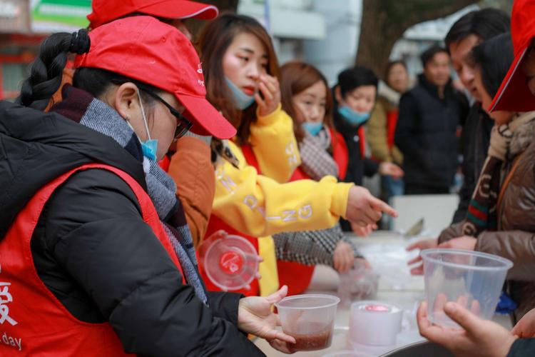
(1) I'm curious how wide the plastic tub seen at x=462, y=282 is. Measure in metres. Answer in a sentence.
Solution: The plastic tub seen at x=462, y=282 is approximately 0.13 m in width.
(2) From end to end, how long is the red baseball cap seen at x=157, y=66 in metres? Answer in a sentence.
Solution: The longest side of the red baseball cap seen at x=157, y=66 is approximately 0.26 m.
(3) How far is the plaid scarf seen at x=152, y=171 from me, looking through this camera in metres? Answer in a sentence.
Solution: The camera sees the plaid scarf seen at x=152, y=171 at a depth of 1.37 m.
